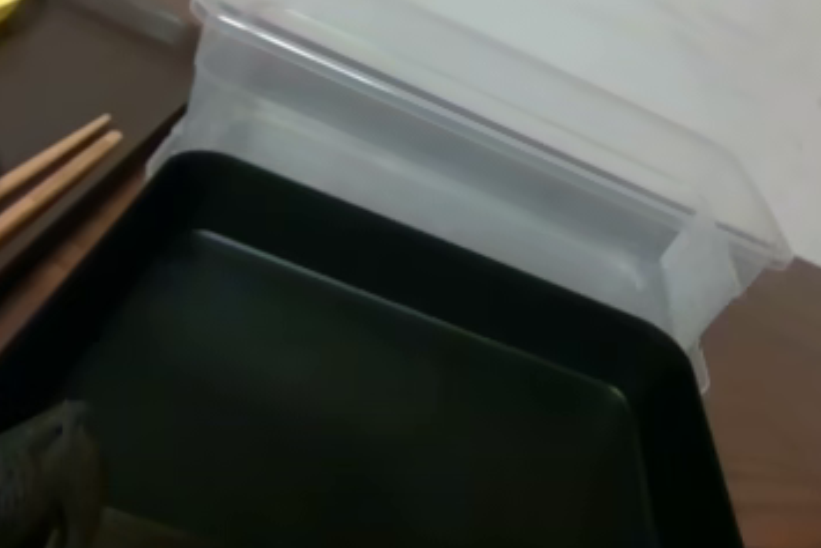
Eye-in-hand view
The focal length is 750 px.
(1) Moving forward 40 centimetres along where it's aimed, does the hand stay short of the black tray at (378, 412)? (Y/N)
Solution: N
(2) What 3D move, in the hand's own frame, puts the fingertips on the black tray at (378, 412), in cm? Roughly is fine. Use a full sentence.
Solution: Measured from the fingertips in the gripper's own frame, the black tray at (378, 412) lies 4 centimetres left, 14 centimetres down and 18 centimetres forward.
